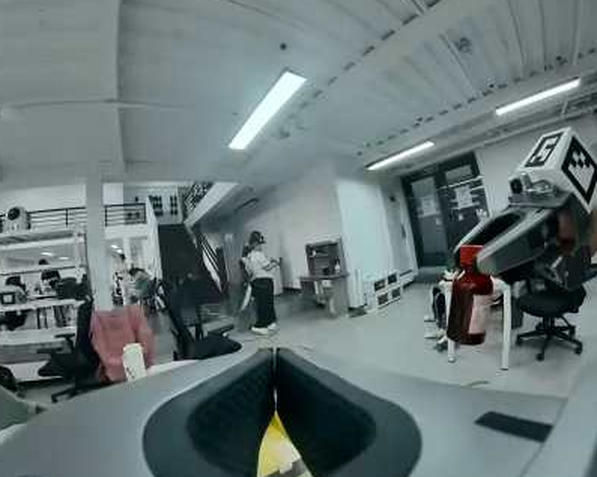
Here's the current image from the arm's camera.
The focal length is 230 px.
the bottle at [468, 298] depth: 22 centimetres
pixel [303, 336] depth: 317 centimetres
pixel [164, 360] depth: 247 centimetres
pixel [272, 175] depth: 417 centimetres
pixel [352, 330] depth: 310 centimetres
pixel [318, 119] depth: 273 centimetres
